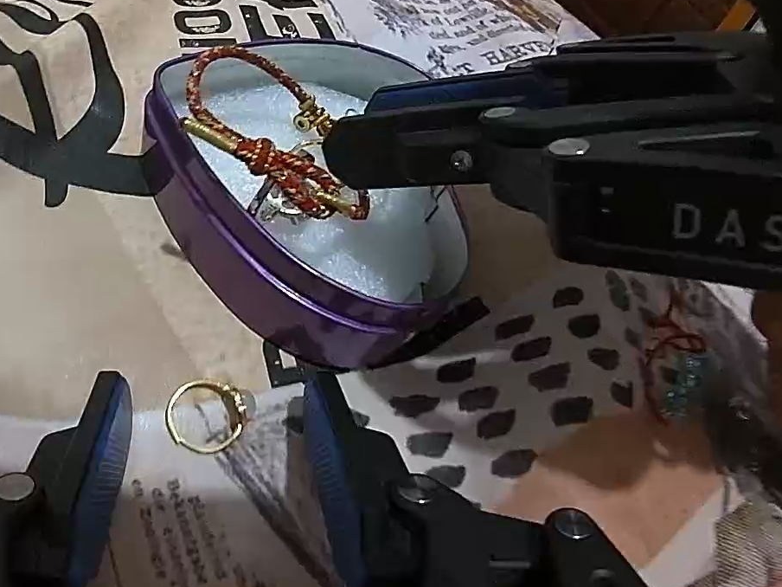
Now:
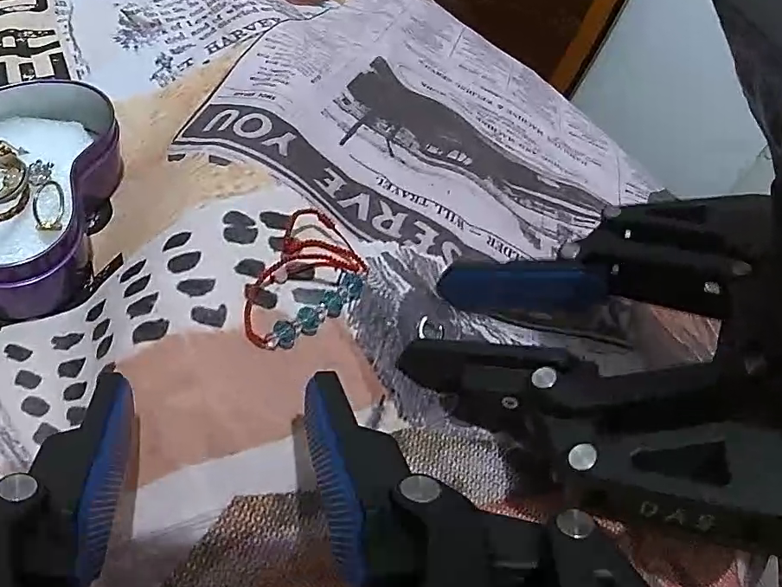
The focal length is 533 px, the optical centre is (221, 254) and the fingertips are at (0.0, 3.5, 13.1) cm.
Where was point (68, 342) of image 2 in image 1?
[415, 407]
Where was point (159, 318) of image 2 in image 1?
[579, 394]
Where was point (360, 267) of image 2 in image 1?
[703, 348]
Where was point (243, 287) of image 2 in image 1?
[637, 361]
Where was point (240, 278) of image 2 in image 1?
[631, 350]
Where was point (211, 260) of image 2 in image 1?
[609, 327]
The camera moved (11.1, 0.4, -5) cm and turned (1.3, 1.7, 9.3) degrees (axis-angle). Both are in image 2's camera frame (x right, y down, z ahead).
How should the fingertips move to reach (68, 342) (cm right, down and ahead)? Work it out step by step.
Same point in image 1: (415, 407)
Lens distortion: large, but it mostly cancels out here
Without the rotation = (415, 407) rotated by (-1.3, -1.7, -9.3) degrees = (421, 386)
Parallax in x = 421 - 68 = 353 px
Pixels from centre = 421 - 221 = 200 px
Depth = (focal length * move right - pixels from centre * move ahead) / parallax = (533 * 11.1 - 200 * (-5)) / 353 = (5916.3 - (-1000)) / 353 = 6916.3 / 353 = 19.6 cm
Right of the camera: about -5.8 cm
Down from the camera: about 3.4 cm
Offset = (right, down, depth) - fingertips = (-5.8, 3.4, 19.6) - (0.0, 3.5, 13.1) = (-5.8, -0.1, 6.5) cm
Would closing now pinch that exact spot? no
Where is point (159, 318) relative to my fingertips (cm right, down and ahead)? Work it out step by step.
Same point in image 1: (579, 394)
Lens distortion: too large to triangulate
Estimated depth: about 16.1 cm
Right of the camera = (x - centre x) * depth / focal length = (159 - 221) * 16.1 / 533 = -1.9 cm
Down from the camera = (y - centre y) * depth / focal length = (318 - 254) * 16.1 / 533 = 1.9 cm
Offset = (right, down, depth) - fingertips = (-1.9, 1.9, 16.1) - (0.0, 3.5, 13.1) = (-1.9, -1.6, 3.0) cm
Would closing now pinch that exact spot? no
